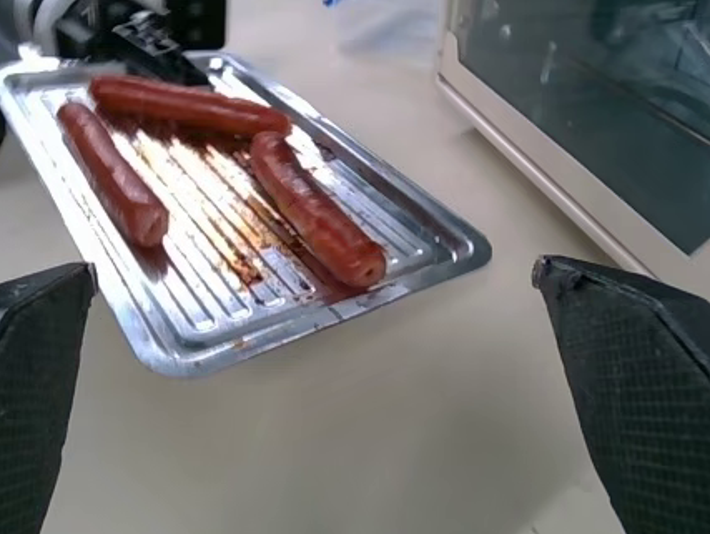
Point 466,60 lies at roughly 43 cm from the camera.
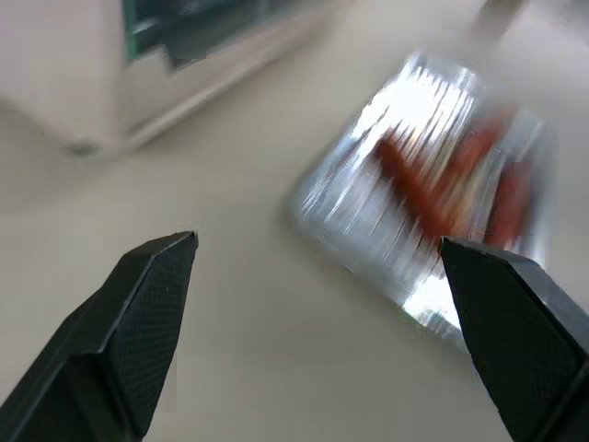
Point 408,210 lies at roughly 21 cm from the camera.
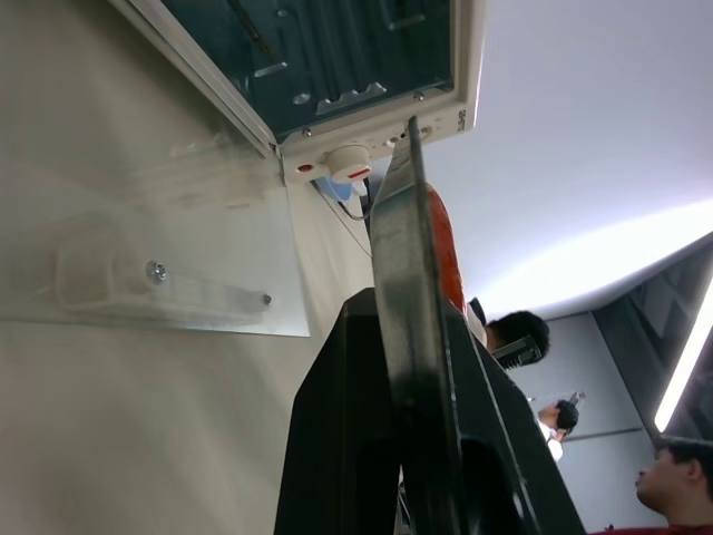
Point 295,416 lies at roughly 7 cm from the camera.
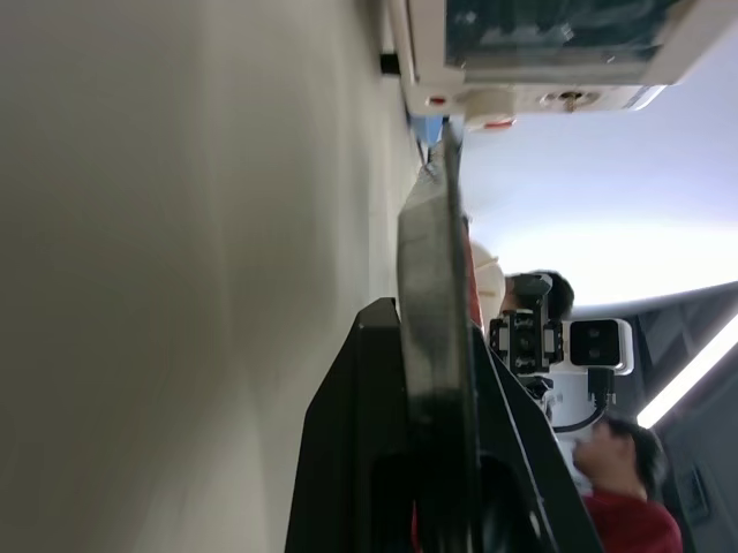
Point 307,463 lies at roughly 6 cm from the camera.
